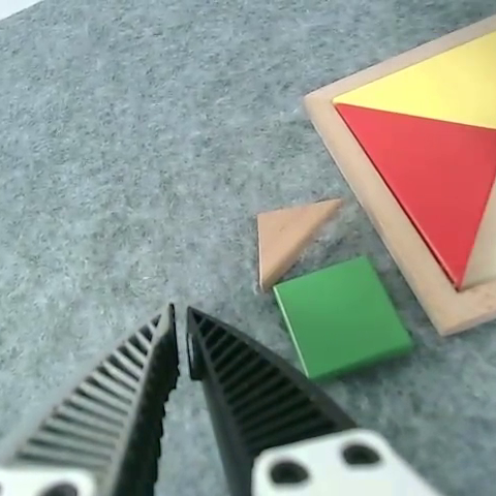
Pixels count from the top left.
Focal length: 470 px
The green square located at <343, 315> has a width of 3.5 cm.
Comparing how far the green square located at <343, 315> and the tan triangle located at <286, 233> are from the camera, the nearer is the green square.
